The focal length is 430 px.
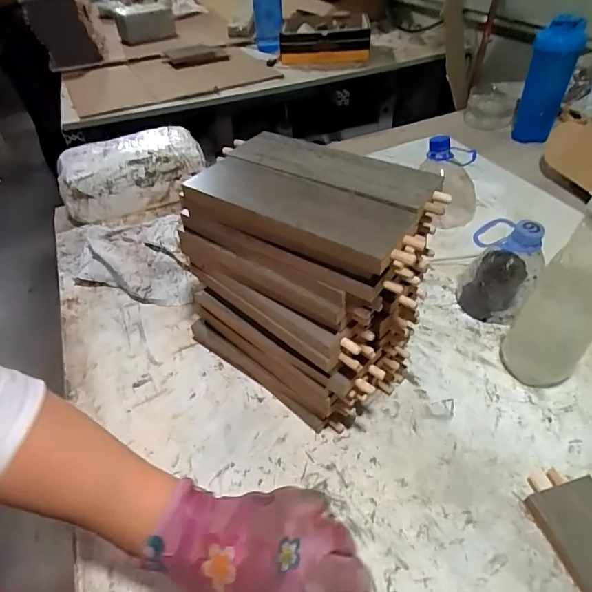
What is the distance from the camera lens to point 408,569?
36.2cm

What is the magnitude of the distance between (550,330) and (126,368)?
0.49m

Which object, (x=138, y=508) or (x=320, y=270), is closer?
(x=138, y=508)

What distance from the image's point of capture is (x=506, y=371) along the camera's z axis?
503mm

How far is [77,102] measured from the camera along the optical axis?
198.5 cm

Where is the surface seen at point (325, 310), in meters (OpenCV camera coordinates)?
(0.025, 0.012, 0.359)

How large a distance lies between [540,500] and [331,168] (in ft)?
1.17

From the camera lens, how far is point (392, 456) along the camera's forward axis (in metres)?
0.43

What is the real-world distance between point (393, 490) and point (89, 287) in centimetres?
51.9

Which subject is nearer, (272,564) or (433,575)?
(272,564)

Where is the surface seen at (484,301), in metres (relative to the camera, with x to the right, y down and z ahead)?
(0.243, 0.008, 0.550)

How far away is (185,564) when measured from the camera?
0.926ft

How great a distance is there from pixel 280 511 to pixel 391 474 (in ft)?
0.53

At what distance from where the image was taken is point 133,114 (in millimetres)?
1409

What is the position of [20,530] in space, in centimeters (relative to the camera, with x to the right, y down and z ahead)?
(-27.2, 23.2, 42.3)

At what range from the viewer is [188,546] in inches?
11.22

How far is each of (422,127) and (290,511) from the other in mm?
945

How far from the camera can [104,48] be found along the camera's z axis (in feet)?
7.55

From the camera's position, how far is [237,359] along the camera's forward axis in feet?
1.71

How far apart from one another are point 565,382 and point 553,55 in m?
0.62

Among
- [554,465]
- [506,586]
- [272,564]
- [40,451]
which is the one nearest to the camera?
[272,564]

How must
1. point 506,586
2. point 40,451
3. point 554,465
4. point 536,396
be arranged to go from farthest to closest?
point 536,396 > point 554,465 > point 506,586 > point 40,451

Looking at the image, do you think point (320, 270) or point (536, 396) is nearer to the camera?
point (320, 270)
